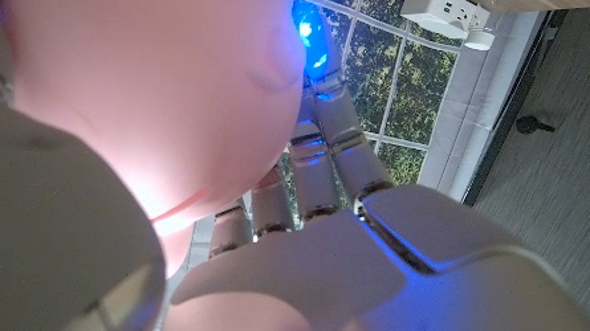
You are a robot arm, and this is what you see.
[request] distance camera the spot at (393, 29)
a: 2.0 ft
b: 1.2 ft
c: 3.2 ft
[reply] a
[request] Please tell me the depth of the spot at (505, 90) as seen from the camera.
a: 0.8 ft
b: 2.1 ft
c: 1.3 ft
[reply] b
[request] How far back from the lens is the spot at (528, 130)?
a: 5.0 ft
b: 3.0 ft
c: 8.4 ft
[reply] a
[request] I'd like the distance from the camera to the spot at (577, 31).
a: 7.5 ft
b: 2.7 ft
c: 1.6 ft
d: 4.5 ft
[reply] d
